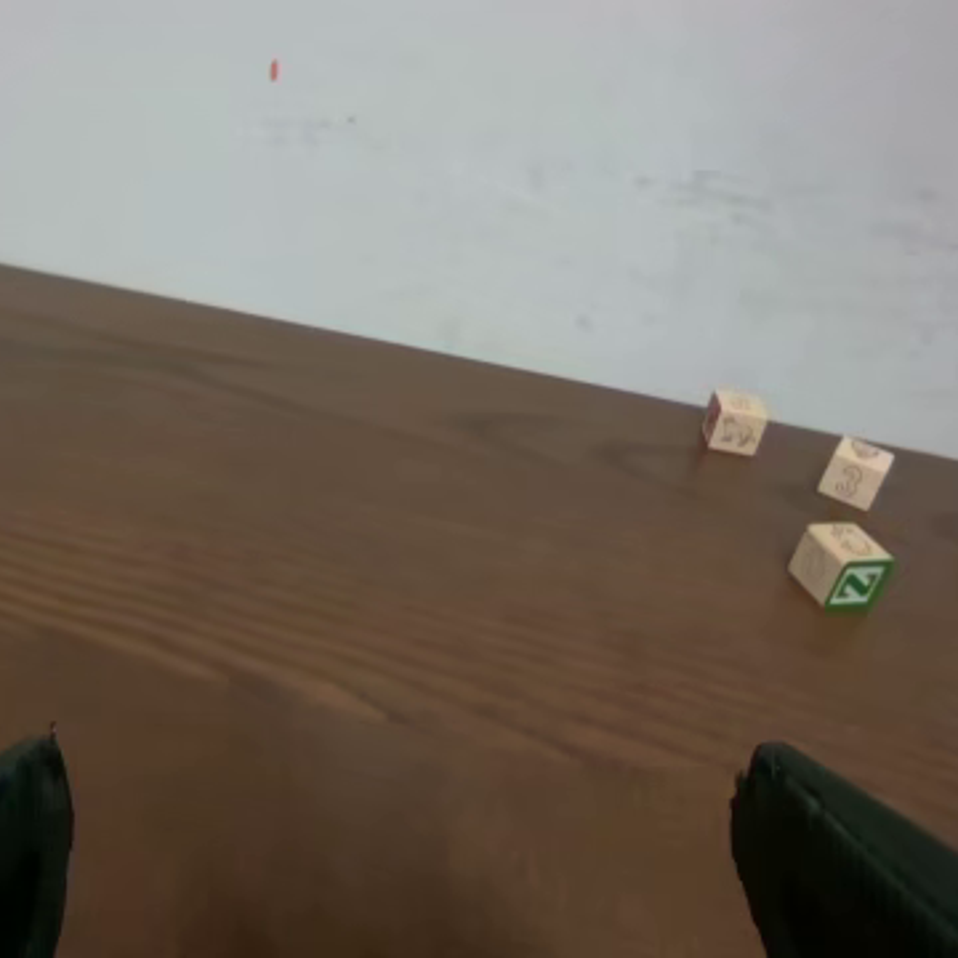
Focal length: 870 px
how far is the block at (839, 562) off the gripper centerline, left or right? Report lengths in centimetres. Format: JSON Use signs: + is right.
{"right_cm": 20.9}
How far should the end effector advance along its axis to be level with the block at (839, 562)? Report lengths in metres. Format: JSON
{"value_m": 0.285}
